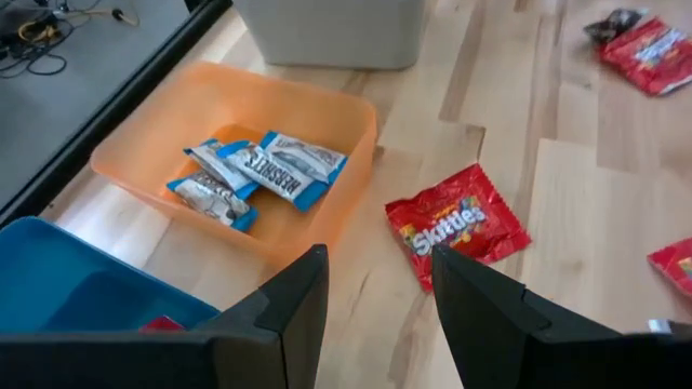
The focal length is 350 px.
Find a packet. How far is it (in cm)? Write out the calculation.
Position in the image: (457, 215)
Edges: (407, 248), (504, 204)
Span in the image = √((504 − 407)² + (248 − 204)²) = 107 px
Real span ≈ 7.8 cm
Depth = focal length × real span ÷ span in the image = 350 × 7.8 ÷ 107 = 25.5 cm
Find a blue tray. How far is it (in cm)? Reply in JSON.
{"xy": [70, 290], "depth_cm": 26.7}
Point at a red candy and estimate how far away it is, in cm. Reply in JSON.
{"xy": [647, 53], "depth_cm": 31.8}
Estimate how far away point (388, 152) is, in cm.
30.5
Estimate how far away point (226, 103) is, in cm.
32.7
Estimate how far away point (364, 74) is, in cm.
36.4
